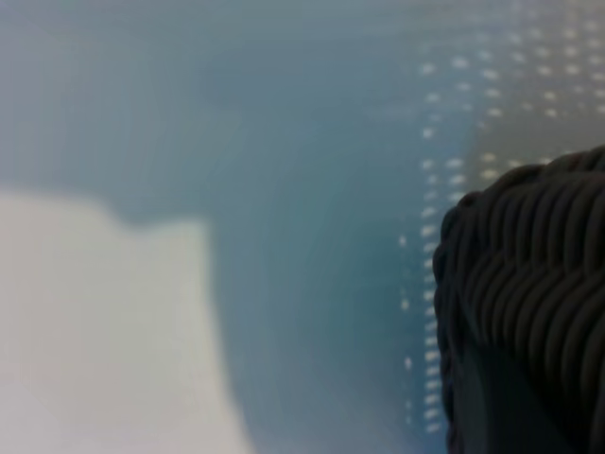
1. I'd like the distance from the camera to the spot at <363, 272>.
about 0.152m
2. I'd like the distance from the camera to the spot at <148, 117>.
about 0.122m
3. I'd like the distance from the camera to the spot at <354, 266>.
about 0.151m
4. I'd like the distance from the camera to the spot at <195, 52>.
about 0.123m
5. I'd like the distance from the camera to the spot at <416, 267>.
about 0.158m
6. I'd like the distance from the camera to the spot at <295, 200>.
about 0.140m
